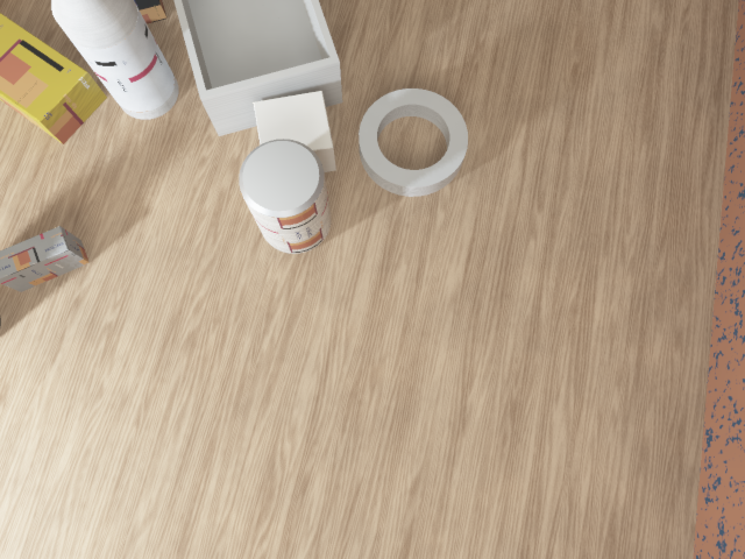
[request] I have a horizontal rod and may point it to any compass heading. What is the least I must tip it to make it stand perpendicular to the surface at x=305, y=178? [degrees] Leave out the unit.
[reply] 90
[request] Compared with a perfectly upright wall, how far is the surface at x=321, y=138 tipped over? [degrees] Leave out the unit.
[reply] 90
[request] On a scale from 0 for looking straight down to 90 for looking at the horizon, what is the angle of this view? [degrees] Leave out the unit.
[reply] 15
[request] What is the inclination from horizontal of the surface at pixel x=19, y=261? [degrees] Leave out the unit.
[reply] 1
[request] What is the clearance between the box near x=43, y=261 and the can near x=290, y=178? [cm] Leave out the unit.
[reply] 18
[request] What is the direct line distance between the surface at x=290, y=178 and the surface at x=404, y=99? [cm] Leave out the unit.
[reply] 19
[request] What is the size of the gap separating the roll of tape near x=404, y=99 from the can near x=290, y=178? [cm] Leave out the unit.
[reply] 5
